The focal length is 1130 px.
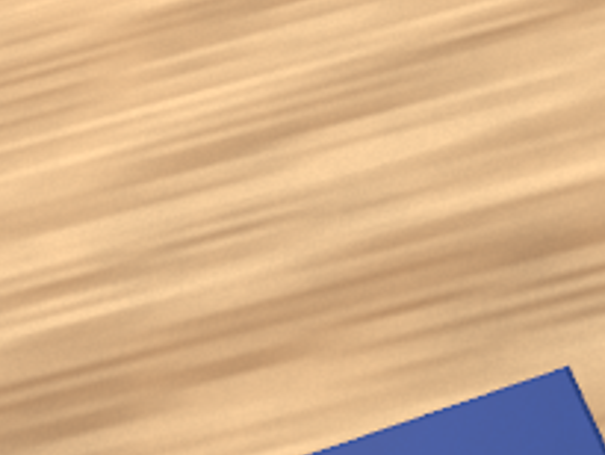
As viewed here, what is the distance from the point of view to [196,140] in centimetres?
23.6

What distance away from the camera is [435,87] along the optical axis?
233 millimetres

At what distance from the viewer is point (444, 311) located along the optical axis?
0.21 metres

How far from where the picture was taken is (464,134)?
0.742 ft

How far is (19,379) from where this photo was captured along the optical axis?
0.22m
